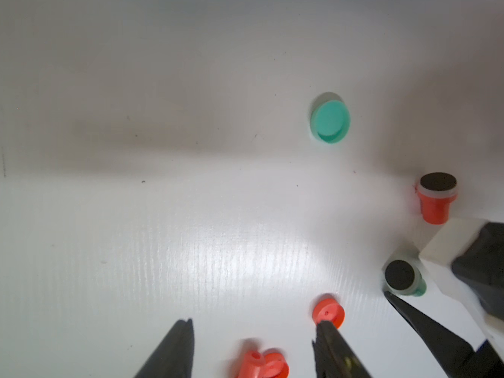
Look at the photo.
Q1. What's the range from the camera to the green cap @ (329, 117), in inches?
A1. around 6.8 inches

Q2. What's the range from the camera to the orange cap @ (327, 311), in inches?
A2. around 8.3 inches

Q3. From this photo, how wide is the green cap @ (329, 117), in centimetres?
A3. around 2.8 centimetres

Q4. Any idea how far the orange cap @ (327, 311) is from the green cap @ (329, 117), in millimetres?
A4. around 148 millimetres

